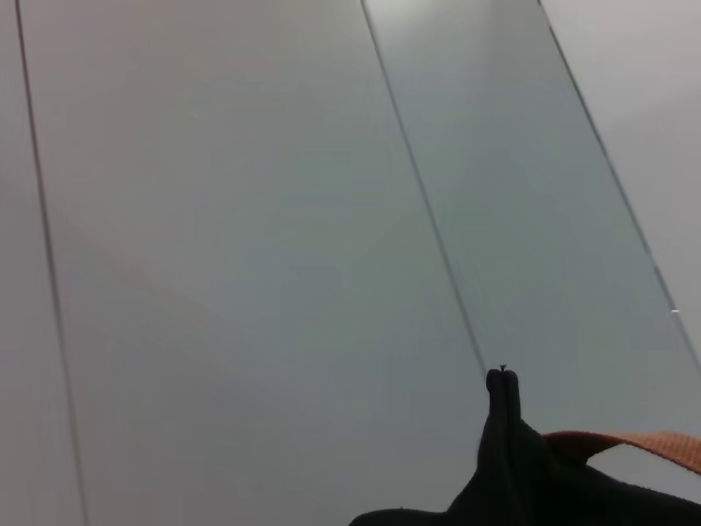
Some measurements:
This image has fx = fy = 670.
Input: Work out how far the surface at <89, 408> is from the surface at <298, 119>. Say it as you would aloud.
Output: Thirty-four centimetres
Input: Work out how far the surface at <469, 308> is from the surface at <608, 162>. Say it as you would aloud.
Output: Forty-three centimetres
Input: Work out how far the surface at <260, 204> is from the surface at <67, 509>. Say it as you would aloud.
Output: Twenty-nine centimetres
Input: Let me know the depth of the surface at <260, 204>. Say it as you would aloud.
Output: Fifty-nine centimetres
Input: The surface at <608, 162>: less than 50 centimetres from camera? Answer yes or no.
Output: No
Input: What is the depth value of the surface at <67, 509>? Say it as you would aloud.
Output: Forty-one centimetres
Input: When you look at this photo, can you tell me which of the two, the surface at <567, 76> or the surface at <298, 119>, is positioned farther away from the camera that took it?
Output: The surface at <567, 76>
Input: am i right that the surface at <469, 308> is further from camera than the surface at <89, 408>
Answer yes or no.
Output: Yes
